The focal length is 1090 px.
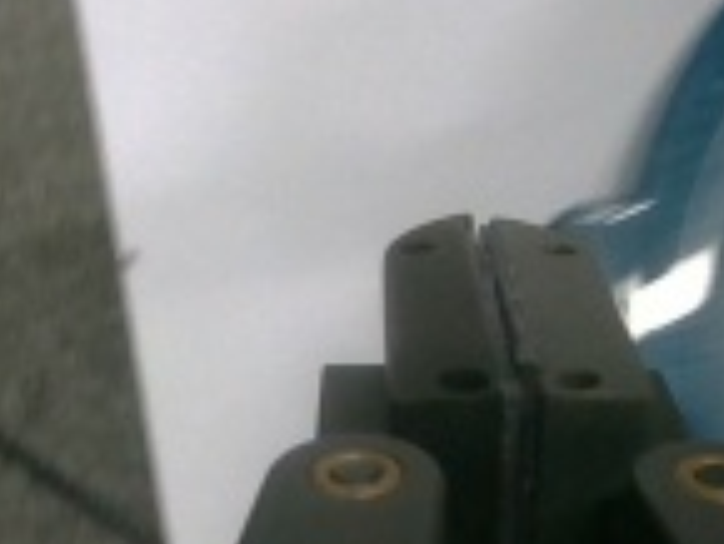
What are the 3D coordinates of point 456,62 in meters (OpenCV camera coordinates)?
(0.017, -0.037, 0.195)

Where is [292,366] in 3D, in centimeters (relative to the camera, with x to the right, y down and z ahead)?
(-1.1, 1.6, 17.7)

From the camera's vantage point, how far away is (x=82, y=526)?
94.3 centimetres

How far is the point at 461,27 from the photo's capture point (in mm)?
198

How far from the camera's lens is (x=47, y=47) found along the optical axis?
1101 millimetres

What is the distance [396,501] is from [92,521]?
92.4cm

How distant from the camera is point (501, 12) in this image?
19.9cm

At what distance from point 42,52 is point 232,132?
97.4 cm

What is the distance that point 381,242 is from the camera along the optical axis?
0.184m

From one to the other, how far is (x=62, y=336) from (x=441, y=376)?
954 millimetres

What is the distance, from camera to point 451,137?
0.624 feet

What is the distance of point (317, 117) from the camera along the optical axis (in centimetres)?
19.1

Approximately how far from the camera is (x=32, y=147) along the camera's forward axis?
1063 millimetres

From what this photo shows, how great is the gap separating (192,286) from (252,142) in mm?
28

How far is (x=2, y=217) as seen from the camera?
1.038m

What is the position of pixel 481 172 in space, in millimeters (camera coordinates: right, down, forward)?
(21, -17, 188)
